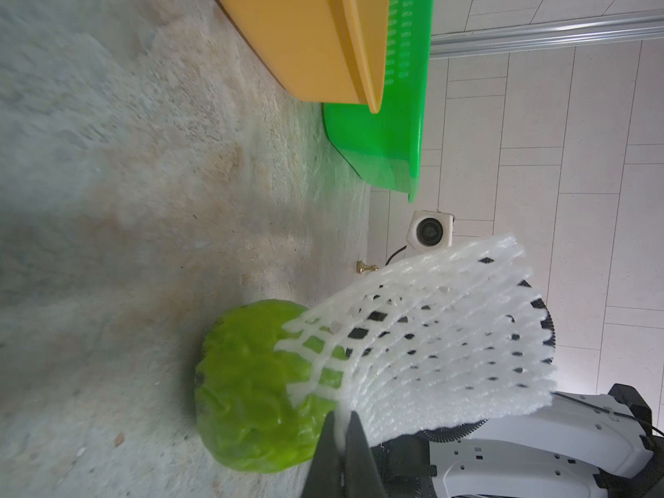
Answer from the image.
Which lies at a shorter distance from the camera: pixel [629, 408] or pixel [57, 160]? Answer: pixel [57, 160]
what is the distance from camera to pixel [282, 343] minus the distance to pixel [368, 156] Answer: -20.2 cm
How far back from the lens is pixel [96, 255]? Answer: 8.5 cm
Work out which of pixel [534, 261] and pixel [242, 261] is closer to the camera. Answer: pixel [242, 261]
